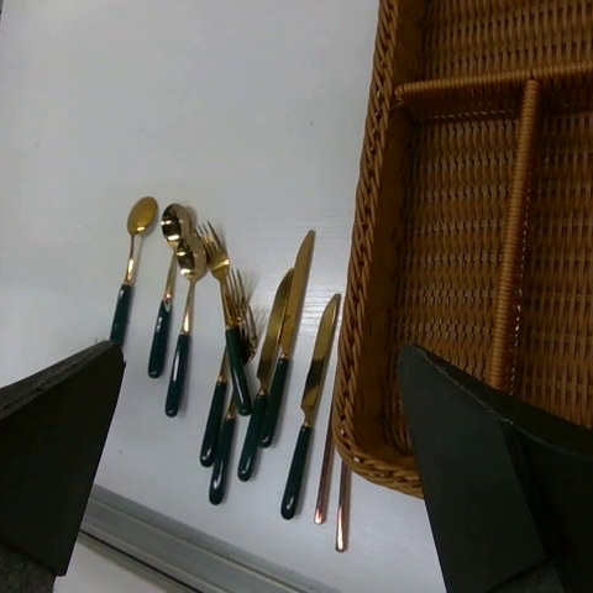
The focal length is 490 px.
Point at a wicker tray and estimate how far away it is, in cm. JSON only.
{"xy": [505, 252], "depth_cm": 28.8}
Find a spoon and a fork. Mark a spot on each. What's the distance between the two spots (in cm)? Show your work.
Spoon: pixel (189, 252), depth ≈ 48.3 cm
Fork: pixel (214, 246), depth ≈ 48.6 cm
Gap in the image plane ≈ 2.5 cm
Depth gap = 48.6 − 48.3 = 0.3 cm
Distance = √(gap in the image plane² + depth gap²) = √(2.5² + 0.3²) = 2.5 cm
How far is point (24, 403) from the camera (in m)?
0.094
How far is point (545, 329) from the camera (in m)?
0.320
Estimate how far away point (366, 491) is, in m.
0.383
